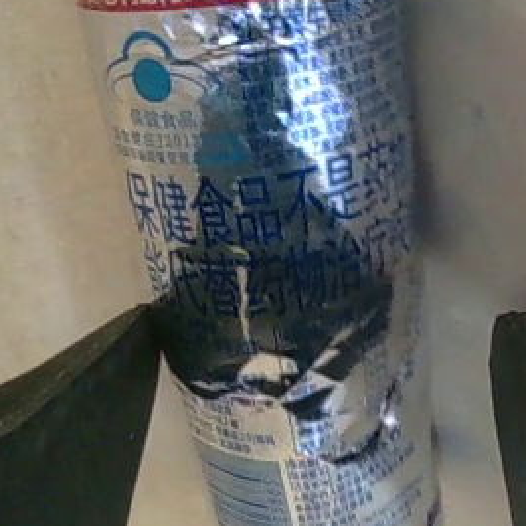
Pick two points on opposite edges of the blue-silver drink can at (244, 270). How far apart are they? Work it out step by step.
Actual span ≈ 4.7 cm
Edges: (148, 283), (416, 248)
Span in the image = √((416 - 148)² + (283 - 248)²) = 270 px
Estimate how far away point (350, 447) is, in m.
0.141
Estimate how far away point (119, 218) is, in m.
0.159
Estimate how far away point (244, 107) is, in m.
0.114
